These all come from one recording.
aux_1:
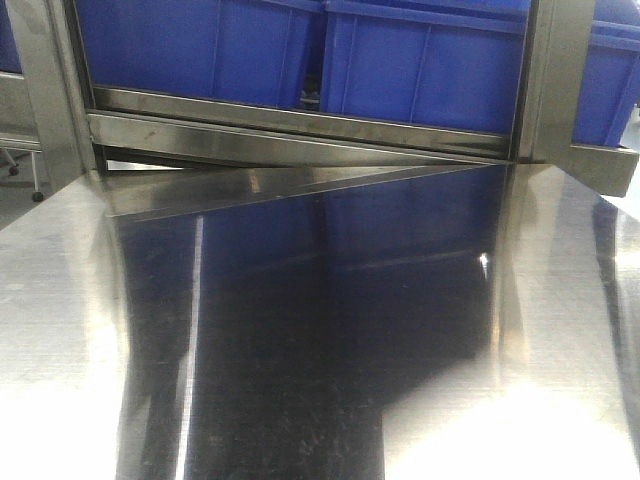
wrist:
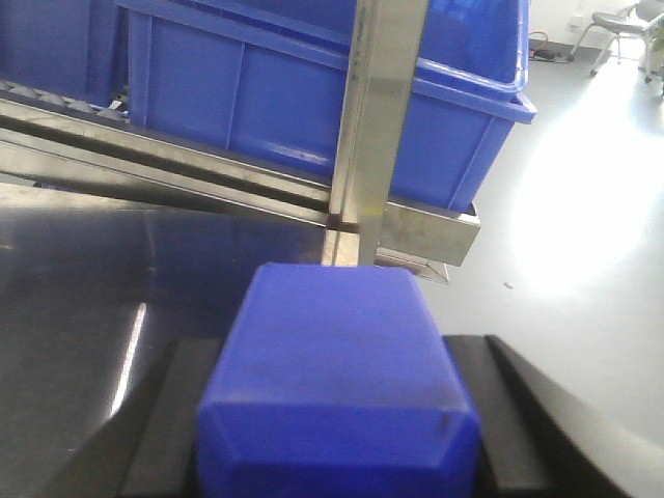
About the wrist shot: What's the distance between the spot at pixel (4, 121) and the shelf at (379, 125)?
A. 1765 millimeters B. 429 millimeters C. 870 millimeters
B
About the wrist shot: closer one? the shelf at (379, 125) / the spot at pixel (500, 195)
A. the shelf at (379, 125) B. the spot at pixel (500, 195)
A
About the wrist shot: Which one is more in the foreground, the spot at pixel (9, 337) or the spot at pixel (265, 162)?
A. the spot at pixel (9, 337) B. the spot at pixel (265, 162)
A
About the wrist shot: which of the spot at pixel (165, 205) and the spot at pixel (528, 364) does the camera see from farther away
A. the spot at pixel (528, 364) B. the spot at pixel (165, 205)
B
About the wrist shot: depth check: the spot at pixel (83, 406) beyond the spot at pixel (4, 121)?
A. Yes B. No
B
